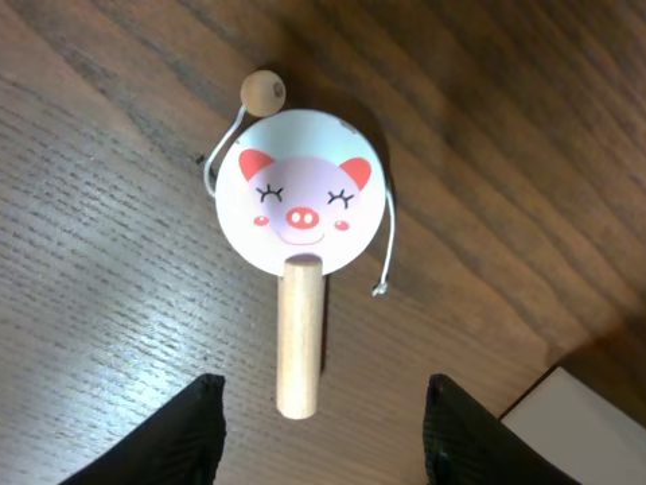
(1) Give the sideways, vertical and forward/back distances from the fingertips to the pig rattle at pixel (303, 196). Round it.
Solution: To get to the pig rattle at pixel (303, 196): 0 inches to the left, 1 inch up and 2 inches forward.
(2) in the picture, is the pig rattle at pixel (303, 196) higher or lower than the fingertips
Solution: The pig rattle at pixel (303, 196) is higher in the picture.
